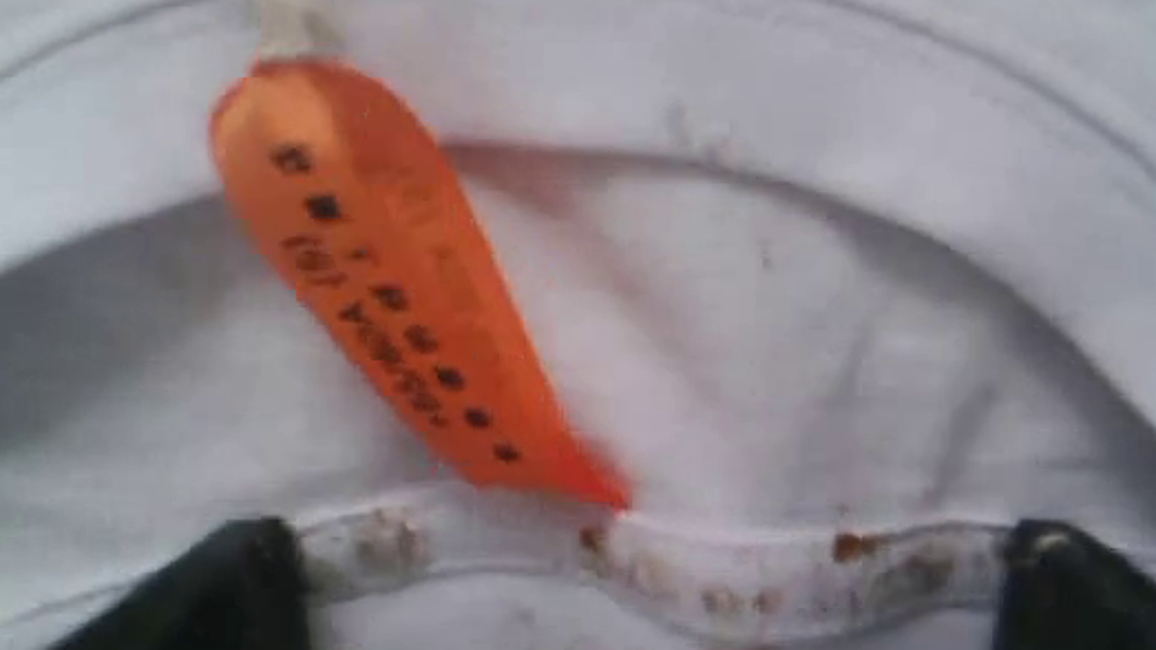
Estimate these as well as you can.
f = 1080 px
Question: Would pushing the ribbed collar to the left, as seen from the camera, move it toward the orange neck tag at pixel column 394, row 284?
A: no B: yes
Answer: B: yes

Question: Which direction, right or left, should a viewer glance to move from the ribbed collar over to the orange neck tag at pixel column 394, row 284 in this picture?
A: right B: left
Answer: B: left

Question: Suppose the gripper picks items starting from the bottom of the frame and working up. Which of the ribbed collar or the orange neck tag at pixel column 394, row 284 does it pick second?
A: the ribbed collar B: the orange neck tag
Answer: B: the orange neck tag

